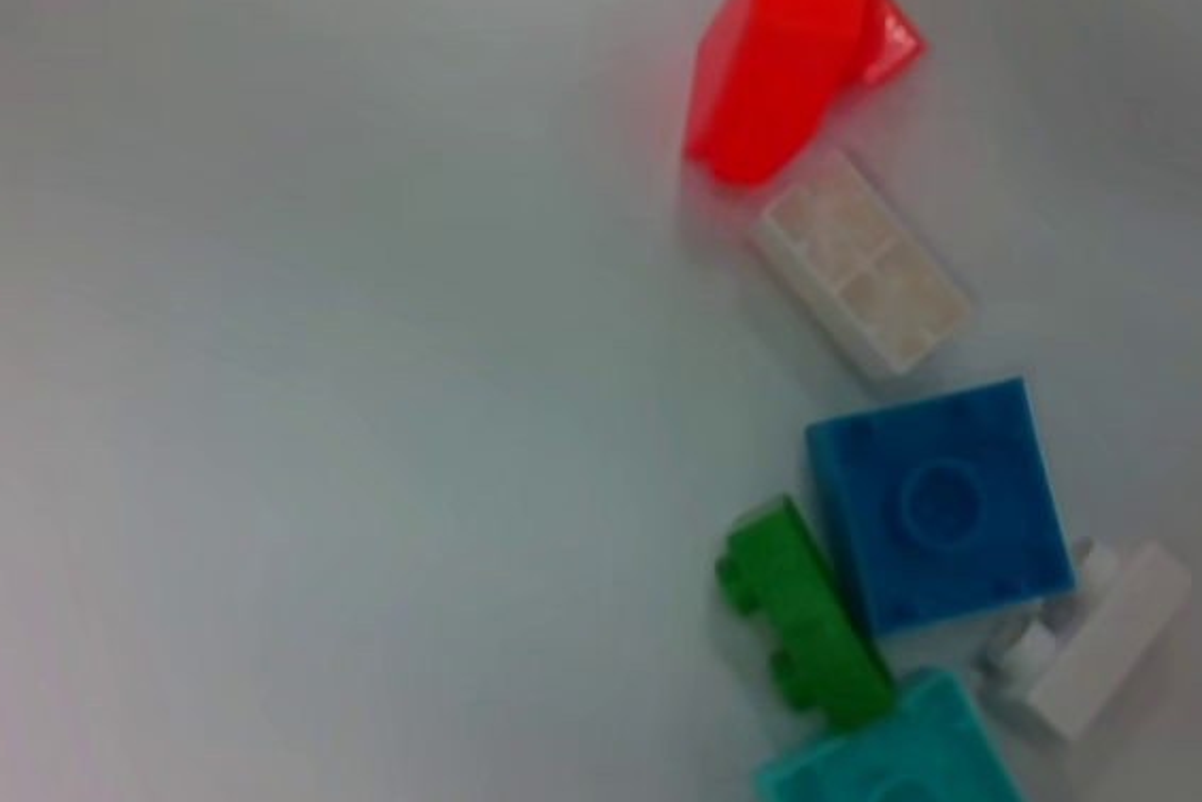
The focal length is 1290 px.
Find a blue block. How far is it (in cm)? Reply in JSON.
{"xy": [941, 500], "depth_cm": 18.6}
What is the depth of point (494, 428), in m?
0.186
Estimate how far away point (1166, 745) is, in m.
0.198
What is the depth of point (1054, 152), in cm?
20.9
